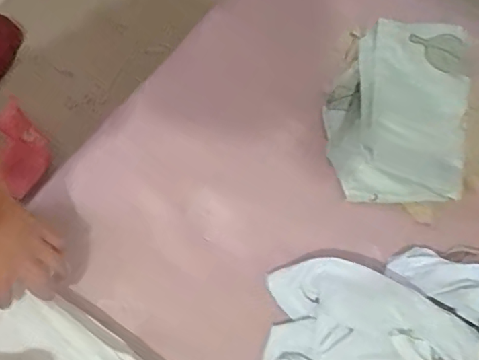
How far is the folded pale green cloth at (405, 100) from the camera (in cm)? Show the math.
Edge pixels: (391, 19), (391, 205)
Real size ≈ 27.2 cm
Apparent size = 205 - 19 = 186 px
Focal length ≈ 490 px
Distance from the camera = focal length · real size / apparent size = 490 · 27.2 / 186 = 71.7 cm
